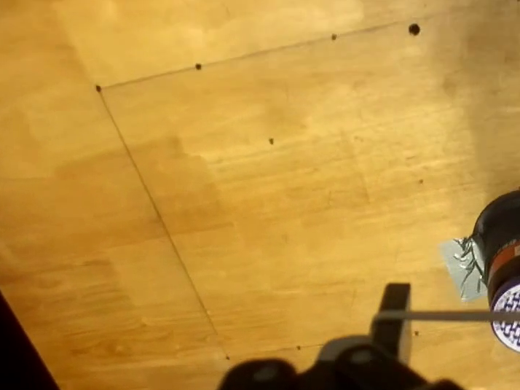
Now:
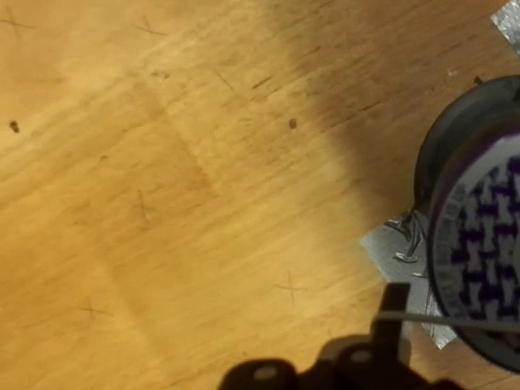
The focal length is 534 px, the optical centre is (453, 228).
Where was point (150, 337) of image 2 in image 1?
[313, 259]
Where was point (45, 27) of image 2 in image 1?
[304, 99]
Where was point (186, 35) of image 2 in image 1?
[379, 125]
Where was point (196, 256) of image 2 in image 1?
[350, 228]
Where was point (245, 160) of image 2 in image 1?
[391, 191]
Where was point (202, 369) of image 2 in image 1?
[336, 282]
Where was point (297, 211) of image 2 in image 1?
[410, 221]
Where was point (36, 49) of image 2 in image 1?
[295, 108]
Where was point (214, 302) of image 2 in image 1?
[353, 252]
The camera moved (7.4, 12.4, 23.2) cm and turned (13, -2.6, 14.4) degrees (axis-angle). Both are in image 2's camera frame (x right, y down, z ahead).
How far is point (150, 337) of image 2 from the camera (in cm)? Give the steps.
Same point in image 1: (313, 259)
Lens distortion: small
Without the rotation = (313, 259) rotated by (-13, 2.6, -14.4) degrees = (361, 415)
Shift in x = 361 - 150 = 211 px
Pixels from centre = 361 - 453 = -92 px
Depth = (focal length * move right - pixels from centre * move ahead) / shift = (534 * 7.4 - (-92) * 23.2) / 211 = (3951.6 - (-2134.4)) / 211 = 6086 / 211 = 28.8 cm
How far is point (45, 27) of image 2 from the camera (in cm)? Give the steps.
Same point in image 1: (304, 99)
Lens distortion: small
Without the rotation = (304, 99) rotated by (-13, 2.6, -14.4) degrees = (321, 259)
Shift in x = 321 - 45 = 276 px
Pixels from centre = 321 - 453 = -132 px
Depth = (focal length * move right - pixels from centre * move ahead) / shift = (534 * 7.4 - (-132) * 23.2) / 276 = (3951.6 - (-3062.4)) / 276 = 7014 / 276 = 25.4 cm
